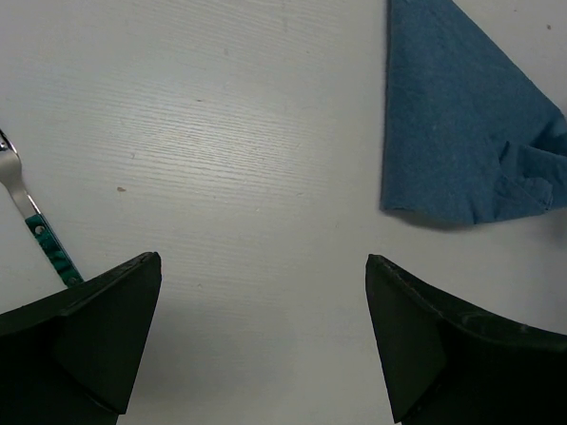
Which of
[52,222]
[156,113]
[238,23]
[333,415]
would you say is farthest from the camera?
[333,415]

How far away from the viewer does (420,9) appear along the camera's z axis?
1.320ft

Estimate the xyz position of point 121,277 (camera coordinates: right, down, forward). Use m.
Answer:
(-0.050, 0.020, 0.113)

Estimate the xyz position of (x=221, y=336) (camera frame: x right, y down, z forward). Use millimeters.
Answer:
(-56, 111, 331)

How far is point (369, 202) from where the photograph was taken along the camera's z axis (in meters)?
0.381

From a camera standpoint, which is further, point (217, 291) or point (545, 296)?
point (545, 296)

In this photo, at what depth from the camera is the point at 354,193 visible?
1.234ft

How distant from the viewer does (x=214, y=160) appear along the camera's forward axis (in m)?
0.332

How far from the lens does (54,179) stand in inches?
11.47

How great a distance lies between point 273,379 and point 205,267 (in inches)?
4.91

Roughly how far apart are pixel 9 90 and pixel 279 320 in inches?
11.55

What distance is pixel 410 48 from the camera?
39.6cm

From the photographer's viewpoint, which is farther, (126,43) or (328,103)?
(328,103)

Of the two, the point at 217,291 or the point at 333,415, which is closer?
the point at 217,291

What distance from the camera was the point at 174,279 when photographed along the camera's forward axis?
1.048 feet

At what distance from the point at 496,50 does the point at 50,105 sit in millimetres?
464

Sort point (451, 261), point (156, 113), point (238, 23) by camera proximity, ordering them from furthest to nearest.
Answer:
point (451, 261), point (238, 23), point (156, 113)

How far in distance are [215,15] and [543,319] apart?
19.79 inches

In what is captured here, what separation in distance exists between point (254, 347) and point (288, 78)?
25.4cm

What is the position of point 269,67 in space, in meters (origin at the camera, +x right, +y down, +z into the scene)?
(-0.013, -0.136, 0.350)

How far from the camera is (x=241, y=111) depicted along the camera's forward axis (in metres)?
0.341

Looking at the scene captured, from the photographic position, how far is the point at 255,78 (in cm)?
34.6

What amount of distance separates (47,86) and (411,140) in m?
0.336
